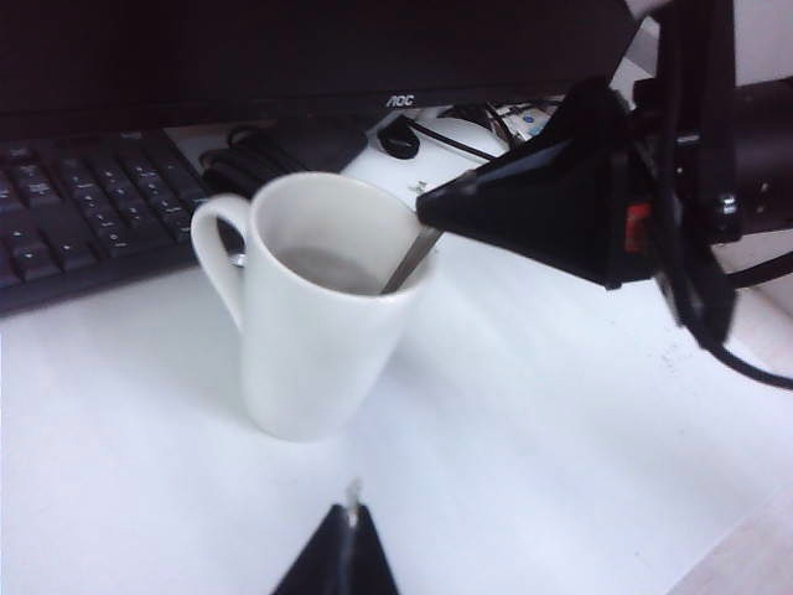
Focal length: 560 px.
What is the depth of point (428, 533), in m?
0.292
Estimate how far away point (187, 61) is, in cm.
30.4
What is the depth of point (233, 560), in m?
0.255
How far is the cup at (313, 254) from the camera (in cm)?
27.6
